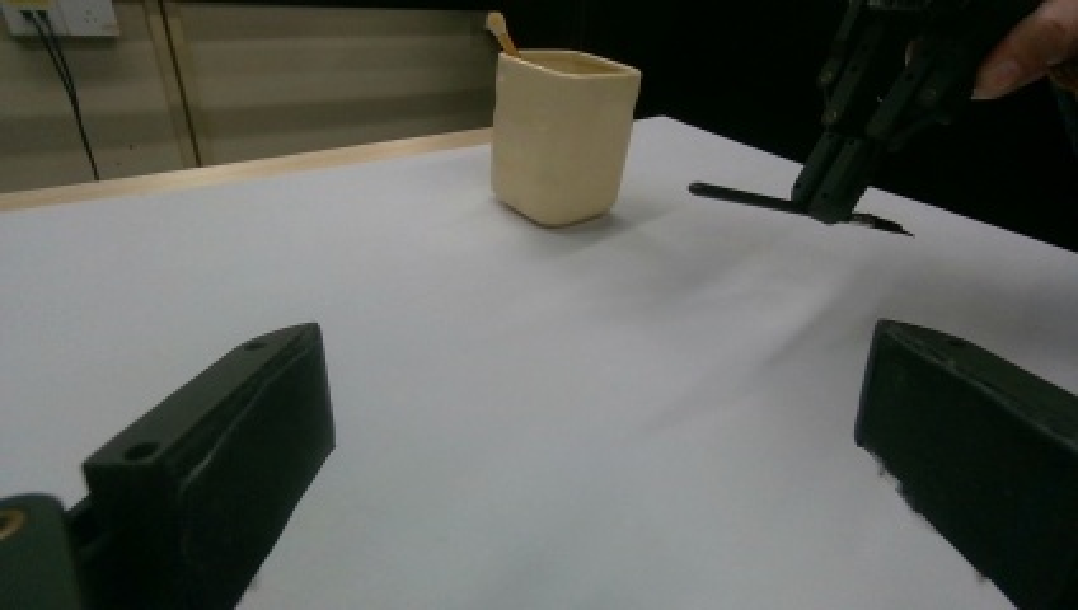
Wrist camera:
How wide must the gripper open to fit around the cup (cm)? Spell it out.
ten centimetres
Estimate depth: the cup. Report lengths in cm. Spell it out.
thirty-seven centimetres
